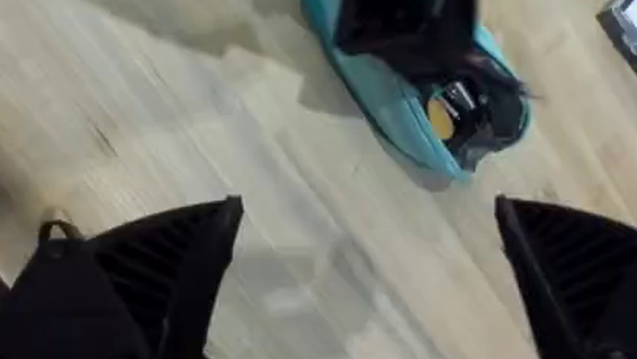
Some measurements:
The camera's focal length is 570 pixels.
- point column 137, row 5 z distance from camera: 18.1 inches
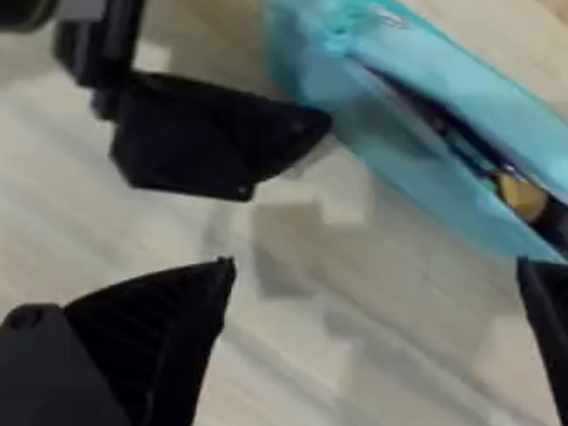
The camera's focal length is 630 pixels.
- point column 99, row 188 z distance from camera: 16.3 inches
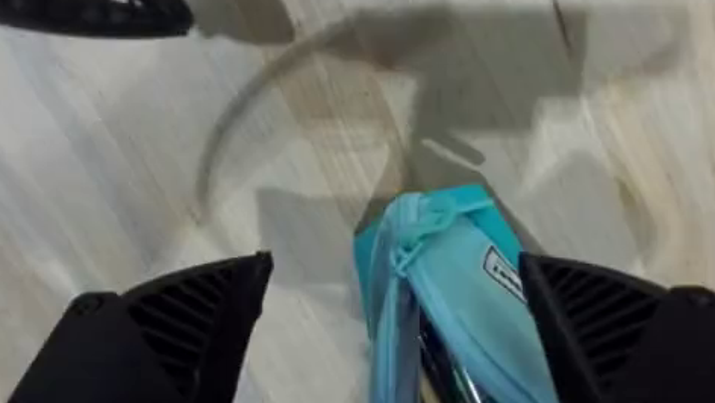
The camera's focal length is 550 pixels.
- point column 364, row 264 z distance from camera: 11.2 inches
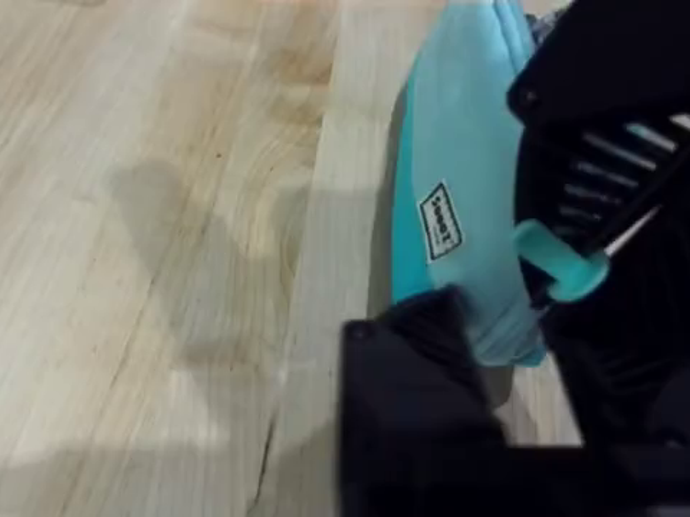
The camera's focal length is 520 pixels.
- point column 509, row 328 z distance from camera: 6.5 inches
